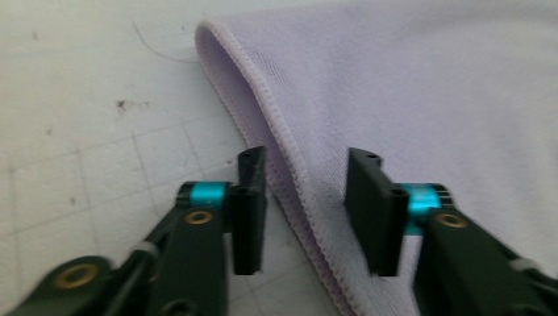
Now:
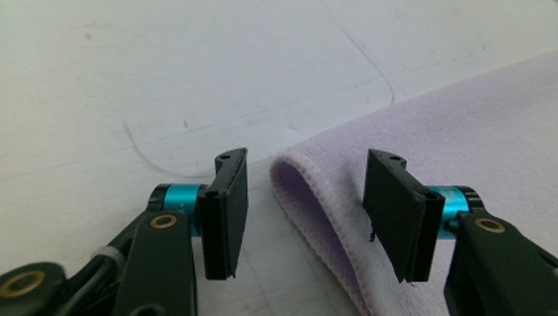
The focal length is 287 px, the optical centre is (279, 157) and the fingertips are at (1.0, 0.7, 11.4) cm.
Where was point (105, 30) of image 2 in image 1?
out of view
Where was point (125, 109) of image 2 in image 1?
[134, 16]
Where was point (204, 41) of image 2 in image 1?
out of view
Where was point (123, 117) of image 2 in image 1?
[132, 21]
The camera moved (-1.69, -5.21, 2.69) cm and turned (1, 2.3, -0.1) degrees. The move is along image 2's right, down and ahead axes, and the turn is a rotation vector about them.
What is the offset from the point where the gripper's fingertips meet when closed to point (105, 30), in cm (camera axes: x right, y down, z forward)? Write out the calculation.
Same point in image 1: out of view, so can't triangulate
Depth by eye ≈ 14.4 cm
Right of the camera = (x - centre x) * depth / focal length = (105 - 279) * 14.4 / 287 = -8.7 cm
Down from the camera = (y - centre y) * depth / focal length = (30 - 157) * 14.4 / 287 = -6.4 cm
From the fingertips = (right, down, depth) - fingertips = (-8.7, -6.4, 14.4) - (1.0, 0.7, 11.4) = (-9.7, -7.1, 3.0) cm
If I closed now, would that point be between the fingertips? no
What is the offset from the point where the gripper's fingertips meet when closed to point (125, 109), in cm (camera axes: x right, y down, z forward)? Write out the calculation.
Same point in image 1: (134, 16)
Lens distortion: small
Corrected for the turn = (134, 16) rotated by (-1, -2.3, 0.1) degrees = (121, 19)
Disparity in y = 19 - 109 = -90 px
Pixels from centre = 19 - 157 = -138 px
Depth = (focal length * move down - pixels from centre * move ahead) / disparity = (287 * (-5.21) - (-138) * 2.69) / (-90) = (-1495.27 - (-371.22)) / (-90) = -1124.05 / (-90) = 12.5 cm
Right of the camera = (x - centre x) * depth / focal length = (125 - 279) * 12.5 / 287 = -6.7 cm
Down from the camera = (y - centre y) * depth / focal length = (109 - 157) * 12.5 / 287 = -2.1 cm
From the fingertips = (right, down, depth) - fingertips = (-6.7, -2.1, 12.5) - (1.0, 0.7, 11.4) = (-7.7, -2.8, 1.1) cm
If I closed now, would that point be between the fingertips? no
